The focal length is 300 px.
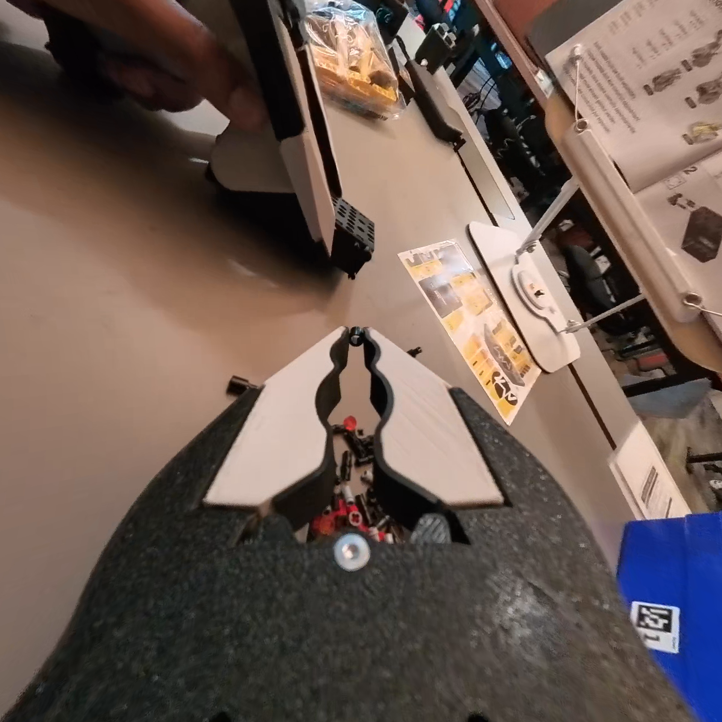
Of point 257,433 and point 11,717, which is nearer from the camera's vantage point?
point 11,717

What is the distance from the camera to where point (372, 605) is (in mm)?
46

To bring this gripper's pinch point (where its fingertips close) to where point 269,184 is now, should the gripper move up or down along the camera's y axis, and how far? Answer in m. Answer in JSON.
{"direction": "up", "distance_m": 0.082}

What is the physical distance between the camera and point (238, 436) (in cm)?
7.9

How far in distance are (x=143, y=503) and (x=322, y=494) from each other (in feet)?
0.122

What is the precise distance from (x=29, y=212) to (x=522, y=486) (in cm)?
21.5

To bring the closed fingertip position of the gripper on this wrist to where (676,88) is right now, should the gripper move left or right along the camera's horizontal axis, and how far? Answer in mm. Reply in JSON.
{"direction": "right", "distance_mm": 277}

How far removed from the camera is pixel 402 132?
1.317 feet

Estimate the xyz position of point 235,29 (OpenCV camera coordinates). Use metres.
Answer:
(-0.056, -0.148, 0.135)

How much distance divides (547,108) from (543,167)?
1845mm

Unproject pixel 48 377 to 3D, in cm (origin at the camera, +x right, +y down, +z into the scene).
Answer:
(-12.1, 0.6, 11.7)

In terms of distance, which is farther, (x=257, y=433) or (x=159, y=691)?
(x=257, y=433)

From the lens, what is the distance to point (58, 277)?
13.1 centimetres

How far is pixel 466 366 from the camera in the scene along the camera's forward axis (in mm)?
282

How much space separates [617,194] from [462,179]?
246 millimetres

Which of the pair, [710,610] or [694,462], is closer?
[710,610]

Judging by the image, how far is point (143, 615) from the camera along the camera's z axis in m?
0.045

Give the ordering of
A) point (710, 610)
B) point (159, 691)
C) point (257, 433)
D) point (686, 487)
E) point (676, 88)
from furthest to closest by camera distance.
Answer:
point (686, 487), point (676, 88), point (710, 610), point (257, 433), point (159, 691)

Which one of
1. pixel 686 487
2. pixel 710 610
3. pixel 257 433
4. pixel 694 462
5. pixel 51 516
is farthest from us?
pixel 694 462

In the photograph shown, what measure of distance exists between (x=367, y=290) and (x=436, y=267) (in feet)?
0.373

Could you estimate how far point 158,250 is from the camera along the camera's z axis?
16.0 centimetres

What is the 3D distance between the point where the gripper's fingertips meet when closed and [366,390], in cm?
6.2

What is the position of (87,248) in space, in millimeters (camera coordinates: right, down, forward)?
(-128, -53, 142)

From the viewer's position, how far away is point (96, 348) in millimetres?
129

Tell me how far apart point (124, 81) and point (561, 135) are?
0.374m

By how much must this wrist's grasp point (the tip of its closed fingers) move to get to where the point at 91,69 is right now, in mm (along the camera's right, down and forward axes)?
(-141, -138, 6)

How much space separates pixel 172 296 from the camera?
0.155m
